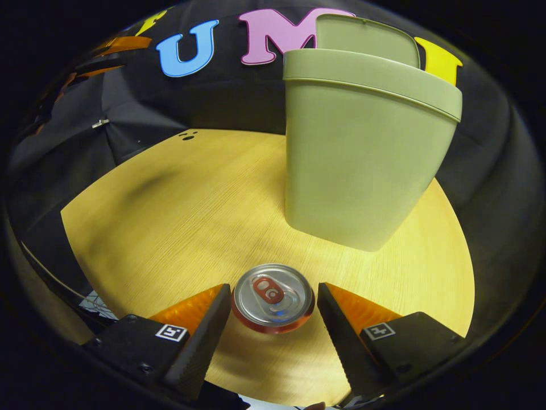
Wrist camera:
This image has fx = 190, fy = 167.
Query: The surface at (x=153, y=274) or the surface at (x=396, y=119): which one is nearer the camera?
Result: the surface at (x=396, y=119)
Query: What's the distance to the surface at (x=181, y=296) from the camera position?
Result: 7.4 inches
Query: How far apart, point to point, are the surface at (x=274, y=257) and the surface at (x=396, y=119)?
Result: 9.2 inches
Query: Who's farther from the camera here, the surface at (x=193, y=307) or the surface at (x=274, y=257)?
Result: the surface at (x=274, y=257)
